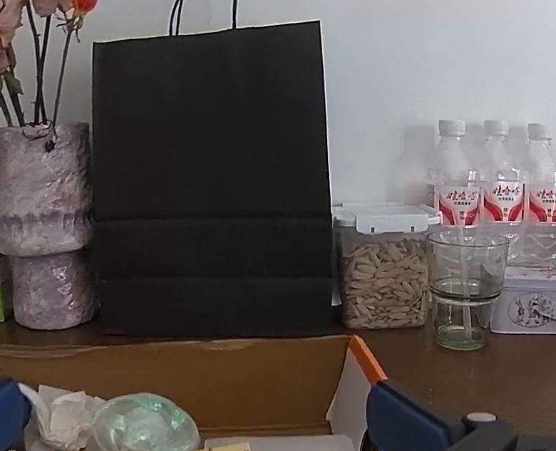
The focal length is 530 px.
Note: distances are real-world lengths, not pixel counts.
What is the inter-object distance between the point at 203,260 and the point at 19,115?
0.261m

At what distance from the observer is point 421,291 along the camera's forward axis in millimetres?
561

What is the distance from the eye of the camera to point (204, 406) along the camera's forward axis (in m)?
0.352

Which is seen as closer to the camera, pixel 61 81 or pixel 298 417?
pixel 298 417

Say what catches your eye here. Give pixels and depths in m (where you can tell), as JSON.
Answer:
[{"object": "vase", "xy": [46, 228], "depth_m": 0.551}, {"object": "glass", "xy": [467, 288]}, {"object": "seed jar", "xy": [385, 271], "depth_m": 0.557}, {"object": "open cardboard box", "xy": [146, 377], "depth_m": 0.348}, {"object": "black paper bag", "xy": [210, 185], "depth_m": 0.549}]

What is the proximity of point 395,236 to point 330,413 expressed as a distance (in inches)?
9.53

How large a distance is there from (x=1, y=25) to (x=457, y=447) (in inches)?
20.81

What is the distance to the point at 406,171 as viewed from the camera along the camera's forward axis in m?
0.650

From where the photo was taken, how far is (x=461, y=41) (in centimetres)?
62.0

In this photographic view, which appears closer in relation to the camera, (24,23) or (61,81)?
(24,23)

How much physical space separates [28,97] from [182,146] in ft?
0.634

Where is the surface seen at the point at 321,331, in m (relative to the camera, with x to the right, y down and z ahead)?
(0.048, 0.112, 0.558)

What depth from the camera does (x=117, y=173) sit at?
0.550m

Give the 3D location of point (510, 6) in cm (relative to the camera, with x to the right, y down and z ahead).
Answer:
(31.4, -28.7, 61.0)

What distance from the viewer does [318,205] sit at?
21.12 inches

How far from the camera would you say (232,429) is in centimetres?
35.5

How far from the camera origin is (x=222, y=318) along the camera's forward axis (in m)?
0.562

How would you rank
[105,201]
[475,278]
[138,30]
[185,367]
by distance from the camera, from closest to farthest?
1. [185,367]
2. [475,278]
3. [105,201]
4. [138,30]
